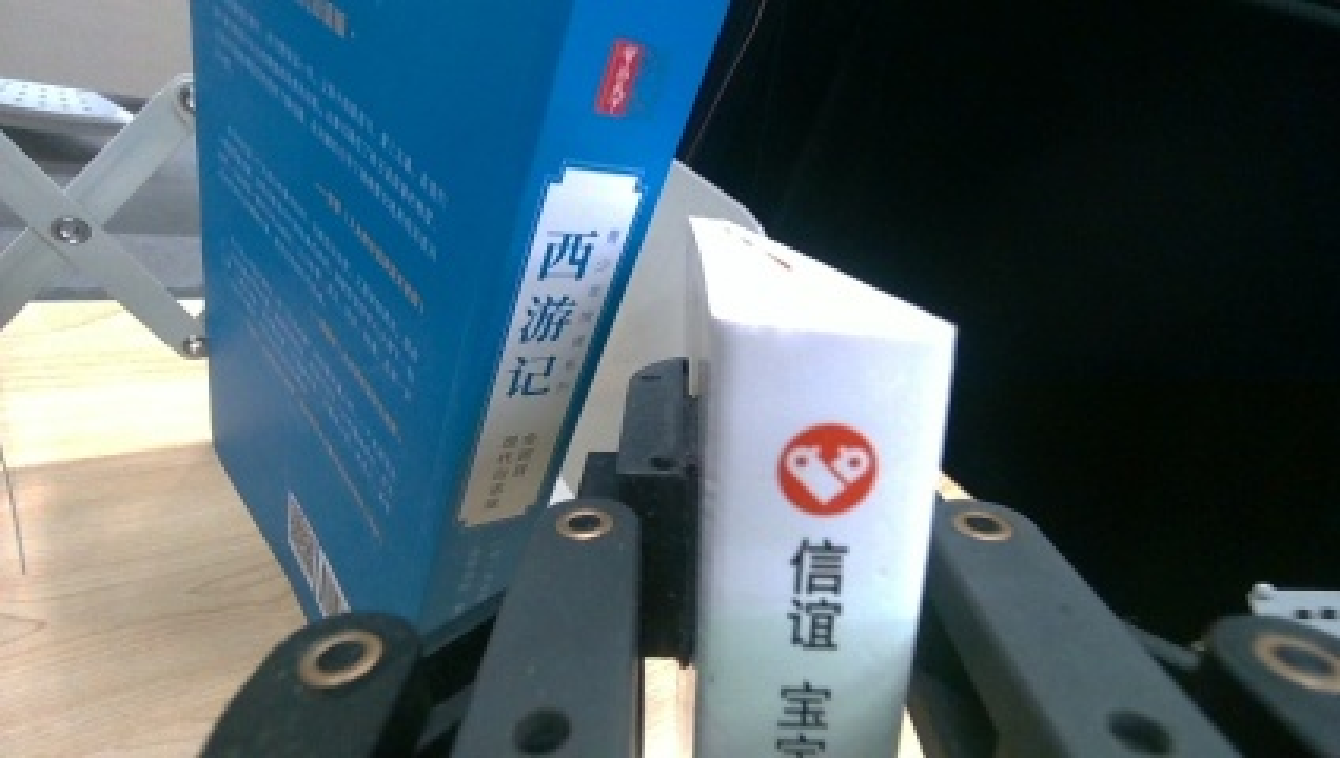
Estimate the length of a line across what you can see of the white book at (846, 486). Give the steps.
Actual size ≈ 2.0 cm
Opposite edges: (703, 488), (933, 486)
Size in pixels = √((933 − 703)² + (488 − 486)²) = 230 px
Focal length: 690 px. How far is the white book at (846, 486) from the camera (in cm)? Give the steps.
Distance = focal length × actual size ÷ size in pixels = 690 × 2.0 ÷ 230 = 6.0 cm
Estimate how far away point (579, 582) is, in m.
0.066
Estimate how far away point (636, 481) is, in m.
0.081
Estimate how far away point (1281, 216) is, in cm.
78.2
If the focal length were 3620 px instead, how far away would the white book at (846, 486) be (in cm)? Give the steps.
Distance = focal length × actual size ÷ size in pixels = 3620 × 2.0 ÷ 230 = 31.5 cm
